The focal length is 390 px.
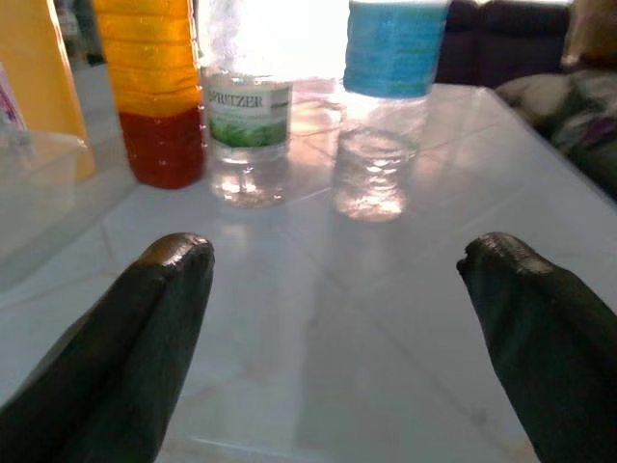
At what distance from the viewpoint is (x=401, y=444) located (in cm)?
13.7

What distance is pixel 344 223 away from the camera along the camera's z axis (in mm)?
266

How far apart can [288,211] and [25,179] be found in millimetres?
176

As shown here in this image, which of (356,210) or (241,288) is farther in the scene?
(356,210)

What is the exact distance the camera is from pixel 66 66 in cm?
27.6

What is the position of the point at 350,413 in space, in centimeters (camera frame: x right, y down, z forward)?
(1.6, 7.0, 14.7)

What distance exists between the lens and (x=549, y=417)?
0.226 feet

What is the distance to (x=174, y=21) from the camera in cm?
24.4

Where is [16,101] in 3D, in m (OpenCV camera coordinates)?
(-0.192, -0.083, 0.258)

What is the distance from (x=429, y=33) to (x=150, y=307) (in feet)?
0.652

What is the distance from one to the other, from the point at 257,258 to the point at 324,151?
0.179 metres

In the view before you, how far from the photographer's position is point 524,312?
0.076m

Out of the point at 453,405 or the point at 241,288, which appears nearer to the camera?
the point at 453,405

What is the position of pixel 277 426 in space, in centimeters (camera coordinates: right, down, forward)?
(-1.1, 7.2, 14.2)

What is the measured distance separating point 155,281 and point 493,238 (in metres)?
0.075

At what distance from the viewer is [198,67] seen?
0.902ft

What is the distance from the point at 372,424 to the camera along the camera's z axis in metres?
0.143

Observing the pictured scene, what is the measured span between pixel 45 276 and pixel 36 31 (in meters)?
0.162

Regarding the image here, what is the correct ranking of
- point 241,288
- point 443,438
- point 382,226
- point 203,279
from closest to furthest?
1. point 203,279
2. point 443,438
3. point 241,288
4. point 382,226

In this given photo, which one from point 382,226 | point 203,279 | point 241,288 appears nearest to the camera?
point 203,279

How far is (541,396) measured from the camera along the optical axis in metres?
0.071

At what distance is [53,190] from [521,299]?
0.294m
